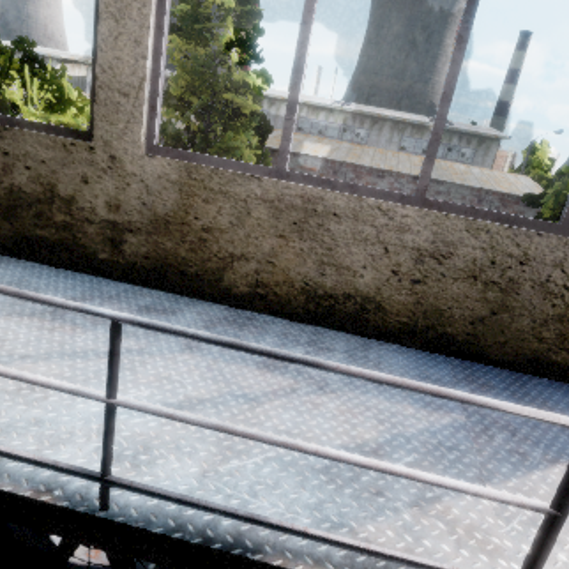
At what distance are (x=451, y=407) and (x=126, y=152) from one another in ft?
8.83

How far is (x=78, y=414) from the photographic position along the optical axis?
227 centimetres

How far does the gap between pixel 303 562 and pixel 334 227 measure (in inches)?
101

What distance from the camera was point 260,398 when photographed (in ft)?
9.01

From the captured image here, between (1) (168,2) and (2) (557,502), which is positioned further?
(1) (168,2)

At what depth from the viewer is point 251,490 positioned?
198cm

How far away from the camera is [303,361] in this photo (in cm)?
149

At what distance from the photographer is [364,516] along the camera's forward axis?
6.41ft

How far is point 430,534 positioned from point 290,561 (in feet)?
1.88

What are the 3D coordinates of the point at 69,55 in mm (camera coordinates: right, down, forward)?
(-18021, -18620, 50506)

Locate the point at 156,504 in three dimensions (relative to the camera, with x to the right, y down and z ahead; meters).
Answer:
(-0.43, 0.74, 1.80)

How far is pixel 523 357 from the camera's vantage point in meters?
3.87

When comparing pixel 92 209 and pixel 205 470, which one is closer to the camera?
pixel 205 470

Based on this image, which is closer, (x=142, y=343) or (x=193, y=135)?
(x=142, y=343)

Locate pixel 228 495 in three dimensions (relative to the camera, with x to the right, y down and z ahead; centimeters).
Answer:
(-20, 76, 192)

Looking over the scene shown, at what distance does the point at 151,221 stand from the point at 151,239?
0.40ft

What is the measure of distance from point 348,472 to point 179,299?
2212 millimetres

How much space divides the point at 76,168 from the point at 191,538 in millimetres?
3114

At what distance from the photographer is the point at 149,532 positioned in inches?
65.7

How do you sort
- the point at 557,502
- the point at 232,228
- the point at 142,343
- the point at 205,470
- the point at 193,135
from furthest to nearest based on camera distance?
1. the point at 193,135
2. the point at 232,228
3. the point at 142,343
4. the point at 205,470
5. the point at 557,502

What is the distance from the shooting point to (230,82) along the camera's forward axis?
66.3 ft

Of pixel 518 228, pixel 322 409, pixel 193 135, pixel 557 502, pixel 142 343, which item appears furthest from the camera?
pixel 193 135

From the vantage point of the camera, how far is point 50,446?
2.01m
